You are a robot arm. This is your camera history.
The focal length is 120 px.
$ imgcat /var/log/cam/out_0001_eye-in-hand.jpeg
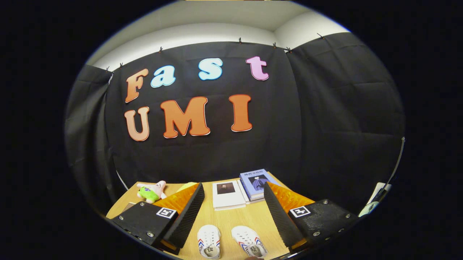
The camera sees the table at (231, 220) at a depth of 38 cm.
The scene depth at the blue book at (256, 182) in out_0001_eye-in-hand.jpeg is 54 cm.
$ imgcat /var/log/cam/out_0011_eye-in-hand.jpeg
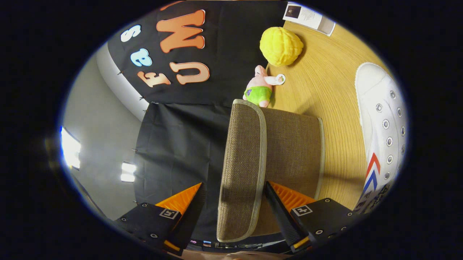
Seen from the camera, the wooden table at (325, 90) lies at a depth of 17 cm.
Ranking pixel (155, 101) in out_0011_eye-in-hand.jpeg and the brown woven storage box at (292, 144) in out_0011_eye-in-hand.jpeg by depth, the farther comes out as pixel (155, 101) in out_0011_eye-in-hand.jpeg.
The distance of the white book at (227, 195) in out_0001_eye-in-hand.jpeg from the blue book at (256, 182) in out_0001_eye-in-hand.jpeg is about 16 cm.
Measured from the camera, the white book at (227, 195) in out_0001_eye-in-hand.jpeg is 54 cm away.
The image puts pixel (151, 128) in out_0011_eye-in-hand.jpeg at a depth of 106 cm.
